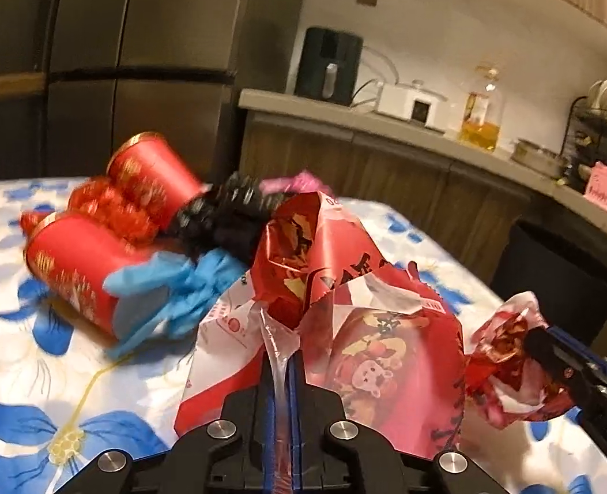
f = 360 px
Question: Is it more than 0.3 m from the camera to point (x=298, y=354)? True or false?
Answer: false

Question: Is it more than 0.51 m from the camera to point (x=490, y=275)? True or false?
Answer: true

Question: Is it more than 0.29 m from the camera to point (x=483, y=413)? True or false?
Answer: false

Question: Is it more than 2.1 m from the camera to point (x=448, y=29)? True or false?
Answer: false

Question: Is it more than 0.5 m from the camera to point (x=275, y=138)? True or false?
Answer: true

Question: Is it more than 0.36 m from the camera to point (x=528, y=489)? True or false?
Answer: false

